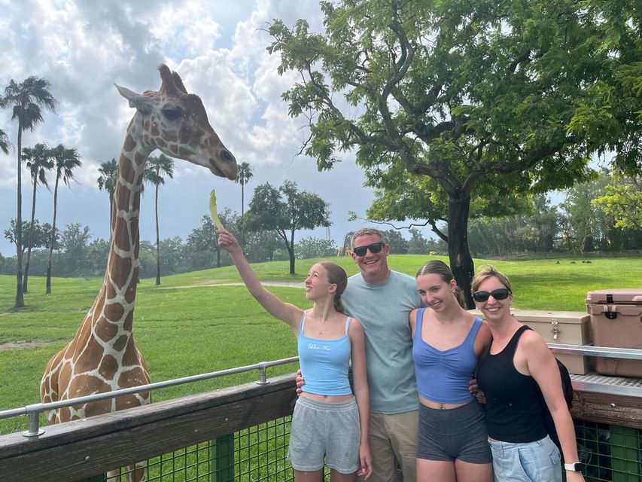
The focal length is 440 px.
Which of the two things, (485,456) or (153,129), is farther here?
(153,129)

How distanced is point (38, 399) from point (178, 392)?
2.48 m

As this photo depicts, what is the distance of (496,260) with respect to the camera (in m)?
52.4

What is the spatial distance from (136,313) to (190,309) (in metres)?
2.22

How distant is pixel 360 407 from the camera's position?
2287 mm

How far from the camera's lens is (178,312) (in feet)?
63.1

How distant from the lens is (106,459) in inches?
69.1

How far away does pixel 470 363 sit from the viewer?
217cm

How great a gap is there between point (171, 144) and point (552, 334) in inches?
116

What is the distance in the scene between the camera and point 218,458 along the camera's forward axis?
7.32ft

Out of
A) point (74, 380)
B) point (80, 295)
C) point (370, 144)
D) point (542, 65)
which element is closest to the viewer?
point (74, 380)

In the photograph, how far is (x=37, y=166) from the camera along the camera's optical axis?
31500 mm

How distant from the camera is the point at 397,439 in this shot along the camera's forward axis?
236 centimetres

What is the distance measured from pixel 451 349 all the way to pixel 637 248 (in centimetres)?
5671

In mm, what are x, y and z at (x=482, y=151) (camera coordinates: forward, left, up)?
(13375, -4903, 2725)

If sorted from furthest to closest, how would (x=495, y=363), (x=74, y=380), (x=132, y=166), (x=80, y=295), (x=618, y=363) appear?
(x=80, y=295) > (x=132, y=166) > (x=74, y=380) > (x=618, y=363) > (x=495, y=363)

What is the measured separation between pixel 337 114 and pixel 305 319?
488 inches

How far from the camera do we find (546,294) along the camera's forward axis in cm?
1823

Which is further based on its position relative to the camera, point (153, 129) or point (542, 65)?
point (542, 65)

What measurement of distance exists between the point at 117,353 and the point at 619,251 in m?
56.5

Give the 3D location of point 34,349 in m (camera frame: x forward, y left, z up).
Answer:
(12.52, 8.13, -3.06)

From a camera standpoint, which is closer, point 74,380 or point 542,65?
point 74,380

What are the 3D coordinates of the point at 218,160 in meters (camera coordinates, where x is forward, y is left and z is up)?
(3.14, 0.73, 0.57)
